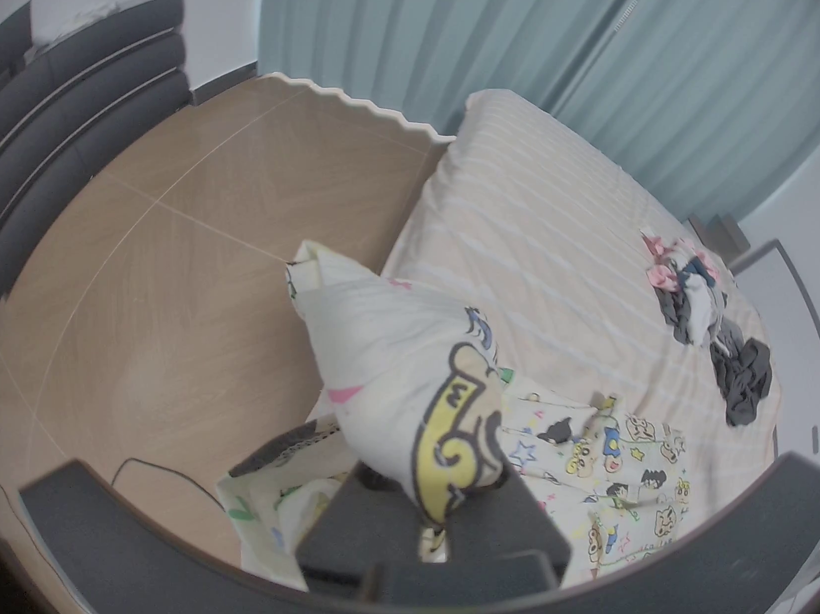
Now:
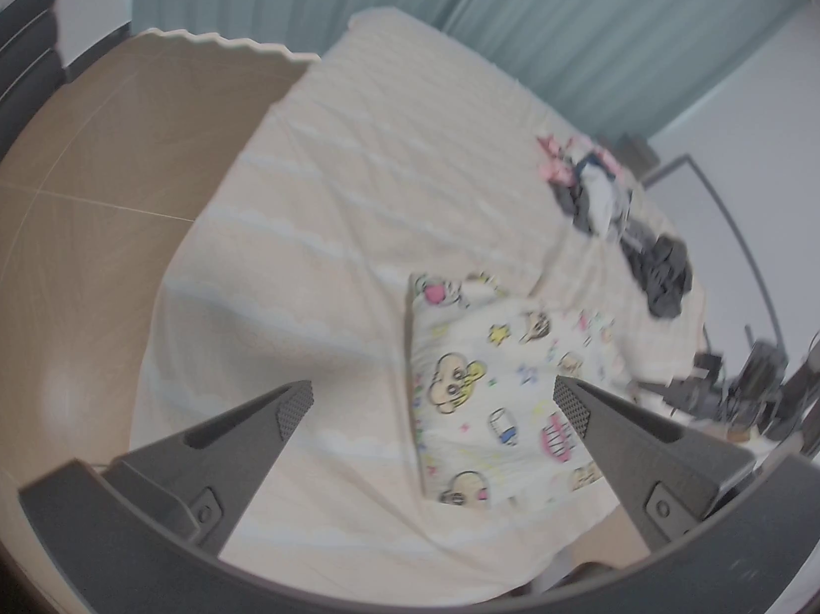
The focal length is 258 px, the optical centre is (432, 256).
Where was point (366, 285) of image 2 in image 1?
[530, 404]
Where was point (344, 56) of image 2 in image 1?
[486, 156]
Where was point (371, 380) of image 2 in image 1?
[528, 482]
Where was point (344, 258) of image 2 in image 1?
[515, 380]
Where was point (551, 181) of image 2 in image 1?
[657, 287]
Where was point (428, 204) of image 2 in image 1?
[570, 326]
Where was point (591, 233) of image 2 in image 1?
[688, 341]
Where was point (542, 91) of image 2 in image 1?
[640, 173]
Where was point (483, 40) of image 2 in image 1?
[587, 123]
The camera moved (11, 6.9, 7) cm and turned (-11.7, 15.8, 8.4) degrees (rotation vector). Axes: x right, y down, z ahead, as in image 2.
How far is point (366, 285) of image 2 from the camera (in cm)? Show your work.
Same point in image 1: (530, 404)
Lens distortion: too large to triangulate
Depth by eye: about 23.0 cm
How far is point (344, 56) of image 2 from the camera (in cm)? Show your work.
Same point in image 1: (486, 156)
Lens distortion: too large to triangulate
Depth by eye: about 42.1 cm
